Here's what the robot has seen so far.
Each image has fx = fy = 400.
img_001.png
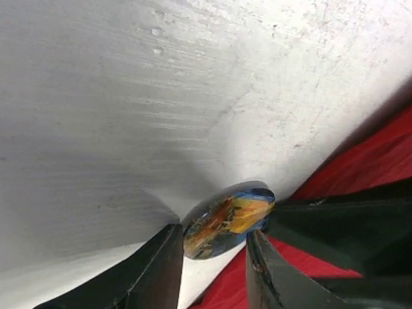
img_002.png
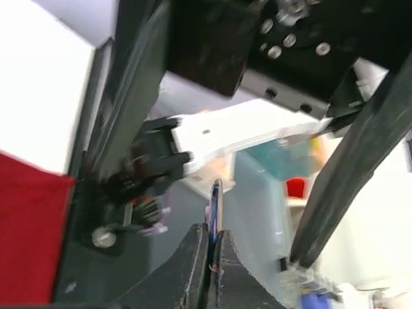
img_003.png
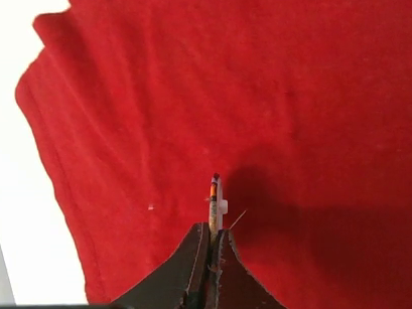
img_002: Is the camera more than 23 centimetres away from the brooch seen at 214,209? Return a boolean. False
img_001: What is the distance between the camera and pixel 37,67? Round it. Roughly 7 centimetres from the viewpoint.
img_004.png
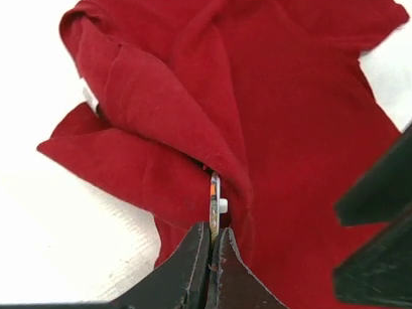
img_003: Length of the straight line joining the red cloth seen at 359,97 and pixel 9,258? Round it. Best guess: 47 centimetres.
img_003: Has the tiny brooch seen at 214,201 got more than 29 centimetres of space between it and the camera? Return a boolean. False
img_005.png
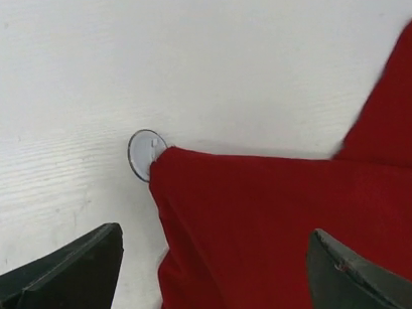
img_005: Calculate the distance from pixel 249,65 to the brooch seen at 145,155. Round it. It's about 13 centimetres.
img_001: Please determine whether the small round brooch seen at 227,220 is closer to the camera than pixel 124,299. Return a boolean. False
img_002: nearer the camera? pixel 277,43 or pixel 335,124 Going with pixel 277,43.
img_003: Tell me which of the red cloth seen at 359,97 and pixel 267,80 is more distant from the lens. That's pixel 267,80.
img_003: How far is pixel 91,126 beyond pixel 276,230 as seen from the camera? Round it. Close to 9 centimetres.
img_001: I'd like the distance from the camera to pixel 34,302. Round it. Roughly 14 centimetres from the viewpoint.
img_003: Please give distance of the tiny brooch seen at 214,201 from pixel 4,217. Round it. Looks like 39 centimetres.
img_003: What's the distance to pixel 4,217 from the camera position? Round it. It's about 45 centimetres away.
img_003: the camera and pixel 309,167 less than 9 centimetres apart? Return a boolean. False
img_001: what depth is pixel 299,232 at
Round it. About 18 centimetres from the camera.
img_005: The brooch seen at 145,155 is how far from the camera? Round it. That's 36 centimetres.
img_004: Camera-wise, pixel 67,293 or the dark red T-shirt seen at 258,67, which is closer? That would be pixel 67,293.
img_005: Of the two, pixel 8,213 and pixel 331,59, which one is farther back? Probably pixel 331,59.
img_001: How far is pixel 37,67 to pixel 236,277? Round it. Roughly 18 centimetres in a straight line.
